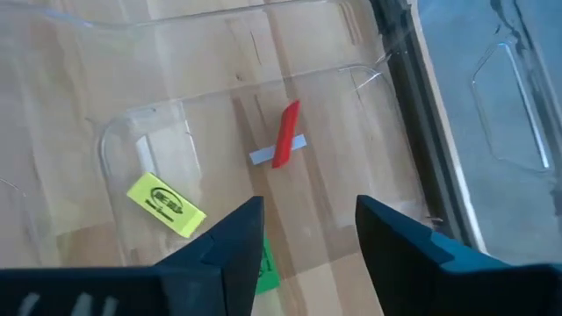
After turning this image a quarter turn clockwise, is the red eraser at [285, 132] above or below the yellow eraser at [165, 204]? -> below
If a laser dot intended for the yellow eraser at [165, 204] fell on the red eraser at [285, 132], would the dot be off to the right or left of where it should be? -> right
